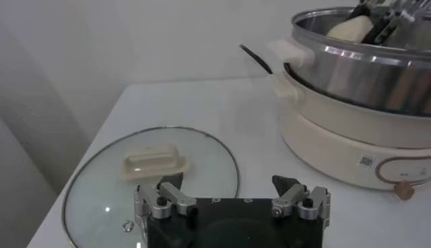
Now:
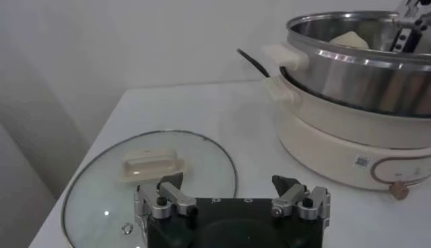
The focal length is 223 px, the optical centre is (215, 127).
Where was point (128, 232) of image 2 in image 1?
[129, 230]
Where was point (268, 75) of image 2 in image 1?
[271, 72]
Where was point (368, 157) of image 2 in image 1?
[373, 156]
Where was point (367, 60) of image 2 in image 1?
[374, 57]
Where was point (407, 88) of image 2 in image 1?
[416, 86]
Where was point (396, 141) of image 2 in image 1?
[402, 141]
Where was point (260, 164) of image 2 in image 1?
[262, 162]
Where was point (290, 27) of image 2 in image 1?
[295, 23]
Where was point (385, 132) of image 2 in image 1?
[391, 131]
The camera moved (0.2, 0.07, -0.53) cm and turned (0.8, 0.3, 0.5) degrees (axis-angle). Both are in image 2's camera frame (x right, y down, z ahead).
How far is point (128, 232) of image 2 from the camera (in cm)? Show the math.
In image 1: (129, 230)
Lens distortion: small
Without the rotation = (129, 230) rotated by (-0.8, -0.3, -0.5) degrees = (128, 235)
Parallax in y = 235 - 232 = 3 px, too small to triangulate
Depth ≈ 29.5 cm
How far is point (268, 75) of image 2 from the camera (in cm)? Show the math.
In image 1: (271, 72)
Lens distortion: small
Without the rotation = (271, 72) rotated by (-0.8, -0.3, -0.5) degrees = (269, 75)
Parallax in x = 269 - 268 = 1 px, too small to triangulate
Depth ≈ 67.3 cm
